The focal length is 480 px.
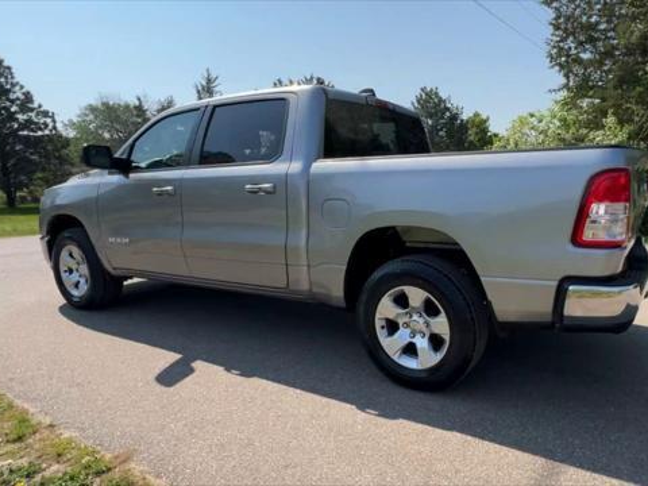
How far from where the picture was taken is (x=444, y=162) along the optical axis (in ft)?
9.07

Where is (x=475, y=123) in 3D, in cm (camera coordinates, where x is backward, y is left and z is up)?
(-5497, -1758, 1382)

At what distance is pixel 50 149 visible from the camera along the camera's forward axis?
4406 cm

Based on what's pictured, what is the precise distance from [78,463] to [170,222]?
7.00ft

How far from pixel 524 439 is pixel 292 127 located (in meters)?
2.47

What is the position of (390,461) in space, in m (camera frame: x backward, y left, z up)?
(-2.36, -0.33, -1.07)

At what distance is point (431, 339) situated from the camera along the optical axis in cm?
299

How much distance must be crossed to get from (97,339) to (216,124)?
2077 mm

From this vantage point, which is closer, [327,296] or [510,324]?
[510,324]

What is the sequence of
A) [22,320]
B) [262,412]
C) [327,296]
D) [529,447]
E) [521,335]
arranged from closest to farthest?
1. [529,447]
2. [262,412]
3. [327,296]
4. [521,335]
5. [22,320]

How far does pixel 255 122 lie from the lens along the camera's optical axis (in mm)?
3764

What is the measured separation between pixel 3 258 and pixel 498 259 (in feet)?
32.0

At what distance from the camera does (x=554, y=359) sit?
3525mm

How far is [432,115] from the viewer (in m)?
54.0

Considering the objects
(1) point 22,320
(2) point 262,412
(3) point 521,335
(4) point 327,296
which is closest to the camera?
(2) point 262,412

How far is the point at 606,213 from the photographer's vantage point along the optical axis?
7.78ft

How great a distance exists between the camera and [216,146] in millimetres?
3932

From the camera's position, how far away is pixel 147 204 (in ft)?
13.9

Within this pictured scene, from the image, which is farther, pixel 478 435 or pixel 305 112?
pixel 305 112

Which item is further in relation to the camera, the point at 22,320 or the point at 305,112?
the point at 22,320

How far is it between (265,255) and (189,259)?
835 millimetres

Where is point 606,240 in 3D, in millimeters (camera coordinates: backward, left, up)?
(-2400, -1446, 11)

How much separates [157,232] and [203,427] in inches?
79.0
